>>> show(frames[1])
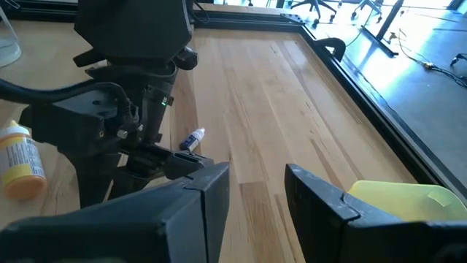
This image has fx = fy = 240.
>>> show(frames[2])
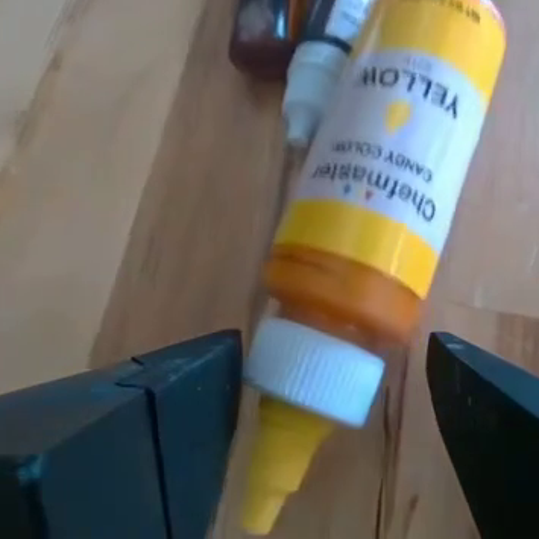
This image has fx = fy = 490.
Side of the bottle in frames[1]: left.
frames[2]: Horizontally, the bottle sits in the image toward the right.
